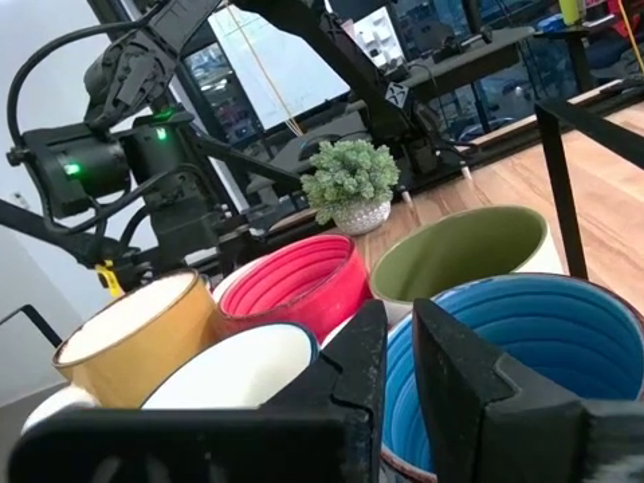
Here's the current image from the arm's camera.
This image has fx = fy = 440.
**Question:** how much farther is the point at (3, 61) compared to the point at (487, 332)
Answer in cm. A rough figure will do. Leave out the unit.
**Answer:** 258

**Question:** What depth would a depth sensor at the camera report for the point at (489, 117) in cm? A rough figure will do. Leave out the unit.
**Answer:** 331

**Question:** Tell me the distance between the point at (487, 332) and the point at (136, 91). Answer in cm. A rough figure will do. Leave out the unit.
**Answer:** 39

